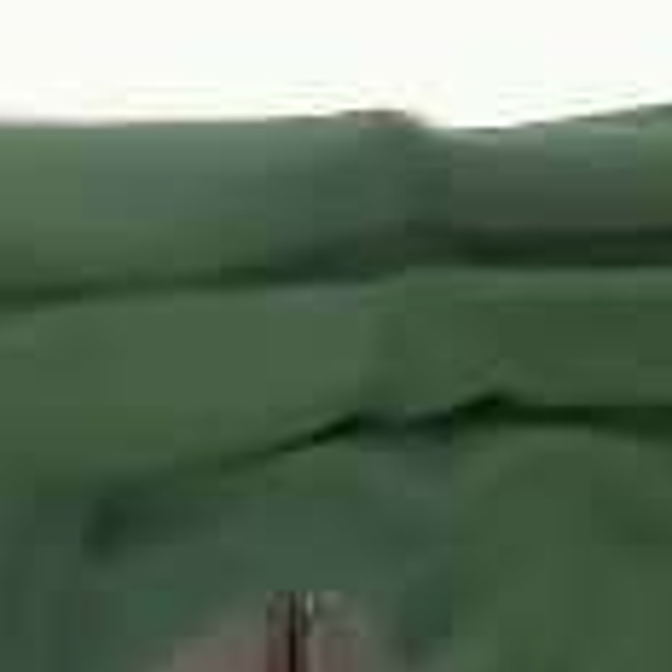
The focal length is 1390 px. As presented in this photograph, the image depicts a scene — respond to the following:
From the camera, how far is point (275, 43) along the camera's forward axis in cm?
31.5

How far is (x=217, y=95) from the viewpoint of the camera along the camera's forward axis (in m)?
0.31

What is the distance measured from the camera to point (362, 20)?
326 mm

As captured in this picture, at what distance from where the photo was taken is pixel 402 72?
331 millimetres

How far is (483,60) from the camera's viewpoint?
13.48 inches

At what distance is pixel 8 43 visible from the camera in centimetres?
28.5

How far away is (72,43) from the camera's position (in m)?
0.29
